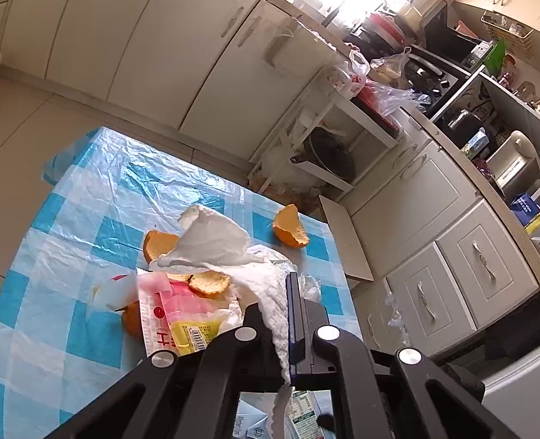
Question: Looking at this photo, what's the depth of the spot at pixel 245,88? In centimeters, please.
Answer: 97.1 centimeters

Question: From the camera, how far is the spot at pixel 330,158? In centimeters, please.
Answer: 109.0 centimeters

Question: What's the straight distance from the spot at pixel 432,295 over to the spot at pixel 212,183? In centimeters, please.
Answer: 71.9 centimeters

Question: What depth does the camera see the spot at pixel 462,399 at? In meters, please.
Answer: 0.041 meters

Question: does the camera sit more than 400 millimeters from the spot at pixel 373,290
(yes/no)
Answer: yes

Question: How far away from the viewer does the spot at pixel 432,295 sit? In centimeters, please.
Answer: 69.4 centimeters

